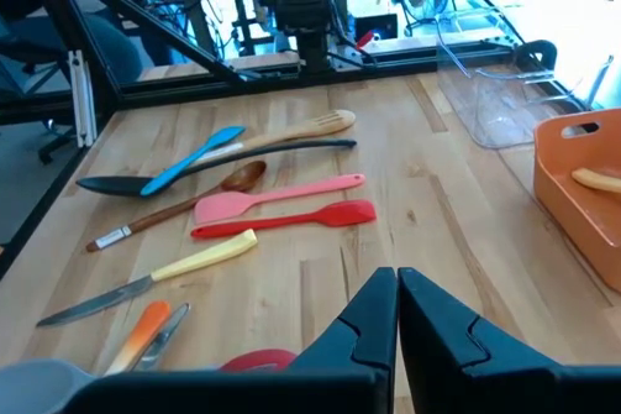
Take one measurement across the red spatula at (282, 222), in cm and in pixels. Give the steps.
Physical size: about 20.6 cm
Edge pixels: (192, 235), (374, 209)
Size in the image = sqrt((374 - 192)^2 + (235 - 209)^2) = 184 px
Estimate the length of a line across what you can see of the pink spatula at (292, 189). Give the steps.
Physical size: about 20.8 cm
Edge pixels: (194, 212), (363, 174)
Size in the image = sqrt((363 - 194)^2 + (212 - 174)^2) = 173 px
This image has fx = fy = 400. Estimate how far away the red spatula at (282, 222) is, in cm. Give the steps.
Depth = focal length * physical size / size in the image = 400 * 20.6 / 184 = 44.8 cm
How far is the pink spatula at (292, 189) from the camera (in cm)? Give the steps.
Depth = focal length * physical size / size in the image = 400 * 20.8 / 173 = 48.1 cm
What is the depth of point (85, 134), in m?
0.626
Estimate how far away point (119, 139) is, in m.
0.629
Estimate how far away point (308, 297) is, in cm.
38.3
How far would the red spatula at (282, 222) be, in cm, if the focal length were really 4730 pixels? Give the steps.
Depth = focal length * physical size / size in the image = 4730 * 20.6 / 184 = 529.6 cm
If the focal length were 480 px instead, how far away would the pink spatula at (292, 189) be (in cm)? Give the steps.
Depth = focal length * physical size / size in the image = 480 * 20.8 / 173 = 57.7 cm
